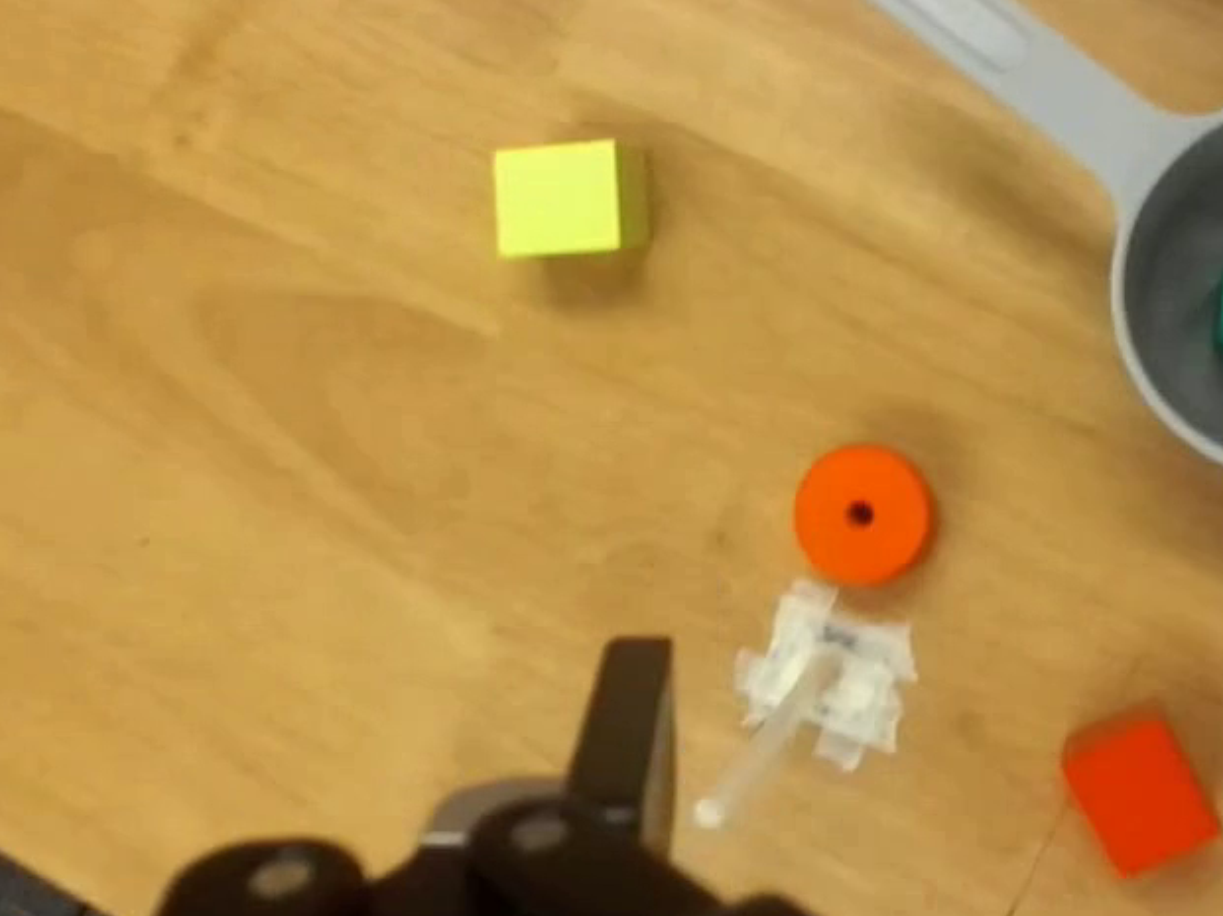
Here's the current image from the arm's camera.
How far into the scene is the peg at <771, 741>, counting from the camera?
Approximately 34.3 centimeters
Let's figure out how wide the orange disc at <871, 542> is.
Approximately 3.8 centimeters
